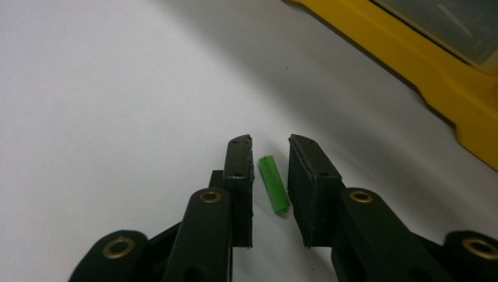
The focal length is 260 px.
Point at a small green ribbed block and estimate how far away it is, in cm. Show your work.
Position in the image: (281, 202)
Opposite edges: (265, 156), (284, 213)
Apparent size = sqrt((284 - 265)^2 + (213 - 156)^2) = 60 px
Real size: about 2.5 cm
Distance = focal length * real size / apparent size = 260 * 2.5 / 60 = 10.8 cm
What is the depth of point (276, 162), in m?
0.115
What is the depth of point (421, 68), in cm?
11.5
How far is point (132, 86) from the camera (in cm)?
12.8
